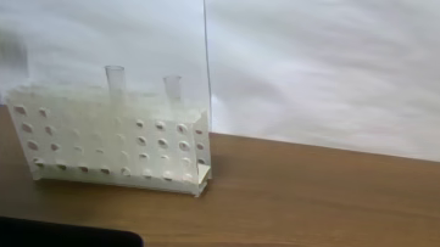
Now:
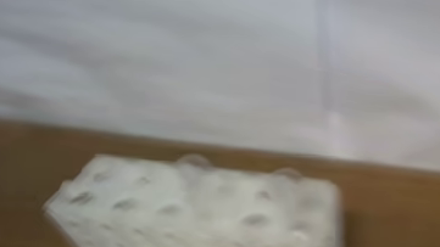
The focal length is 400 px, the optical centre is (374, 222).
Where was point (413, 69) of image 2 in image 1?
[267, 66]
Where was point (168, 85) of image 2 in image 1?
[89, 68]
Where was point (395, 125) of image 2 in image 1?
[257, 105]
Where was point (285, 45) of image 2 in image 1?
[182, 44]
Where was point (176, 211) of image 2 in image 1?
[96, 104]
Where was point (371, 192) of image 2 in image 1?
[239, 148]
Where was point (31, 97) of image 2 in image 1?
out of view
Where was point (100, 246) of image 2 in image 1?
[32, 130]
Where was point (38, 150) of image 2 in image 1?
out of view
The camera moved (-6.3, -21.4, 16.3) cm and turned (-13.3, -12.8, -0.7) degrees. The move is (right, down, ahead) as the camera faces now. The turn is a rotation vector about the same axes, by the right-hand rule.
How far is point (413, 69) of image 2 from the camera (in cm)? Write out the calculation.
In image 1: (267, 66)
Lens distortion: small
With the camera's turn undone = (267, 66) rotated by (13.3, 12.8, 0.7) degrees = (354, -47)
Parallax in y = -47 - 69 = -116 px
Pixels from centre = -47 - 222 = -269 px
Depth = (focal length * move down - pixels from centre * move ahead) / parallax = (400 * (-21.4) - (-269) * 16.3) / (-116) = (-8560 - (-4384.7)) / (-116) = -4175.3 / (-116) = 36.0 cm
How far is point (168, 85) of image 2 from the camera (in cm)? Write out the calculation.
In image 1: (89, 68)
Lens distortion: small
With the camera's turn undone = (89, 68) rotated by (13.3, 12.8, 0.7) degrees = (185, -25)
Parallax in y = -25 - 85 = -110 px
Pixels from centre = -25 - 222 = -247 px
Depth = (focal length * move down - pixels from centre * move ahead) / parallax = (400 * (-21.4) - (-247) * 16.3) / (-110) = (-8560 - (-4026.1)) / (-110) = -4533.9 / (-110) = 41.2 cm
